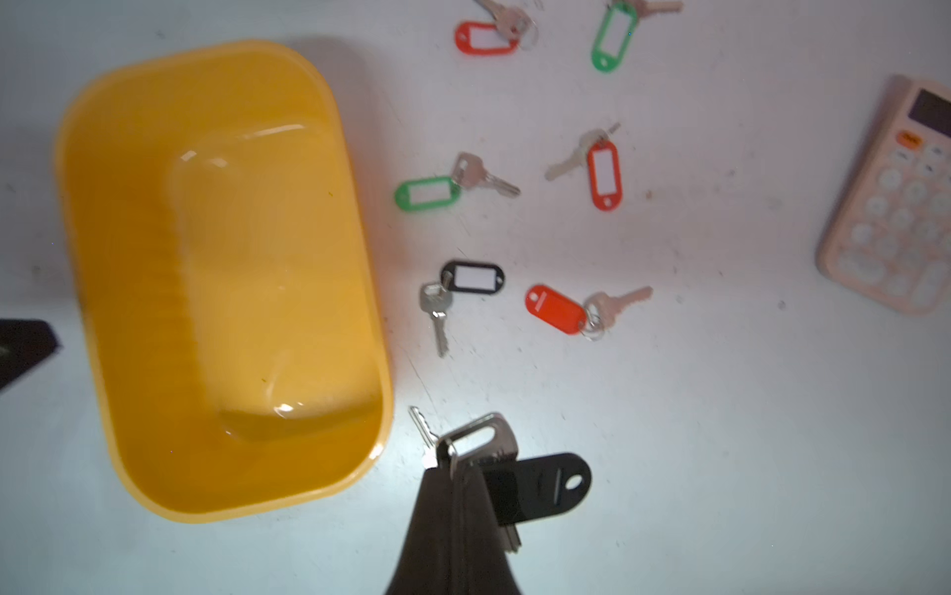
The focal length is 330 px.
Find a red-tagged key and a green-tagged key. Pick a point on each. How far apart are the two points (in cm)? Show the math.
Red-tagged key: pixel (562, 313), depth ≈ 25.4 cm
Green-tagged key: pixel (431, 193), depth ≈ 25.2 cm
Offset across the image ≈ 13.1 cm
Depth offset = 25.4 - 25.2 = 0.2 cm
Total distance = sqrt(offset across the image^2 + depth offset^2) = sqrt(13.1^2 + 0.2^2) = 13.1 cm
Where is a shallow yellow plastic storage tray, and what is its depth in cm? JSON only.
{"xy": [219, 246], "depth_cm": 25.1}
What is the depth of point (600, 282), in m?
0.26
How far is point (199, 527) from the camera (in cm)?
25.5
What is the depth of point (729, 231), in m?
0.26
